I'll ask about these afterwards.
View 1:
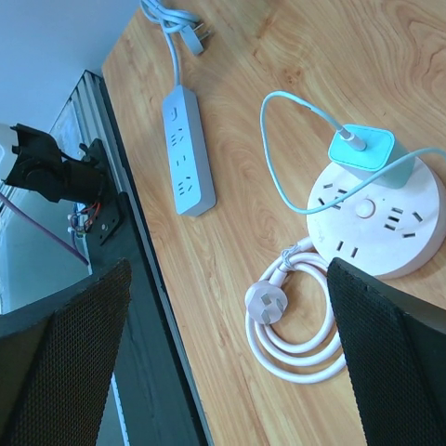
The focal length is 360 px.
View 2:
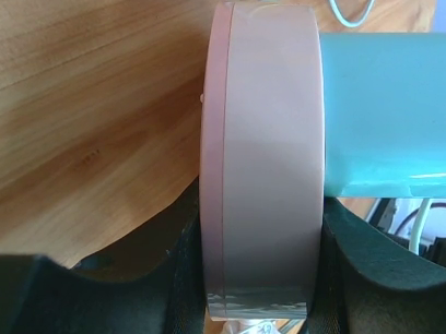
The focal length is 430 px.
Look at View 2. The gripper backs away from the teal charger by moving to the left.
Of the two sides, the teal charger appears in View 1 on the right.
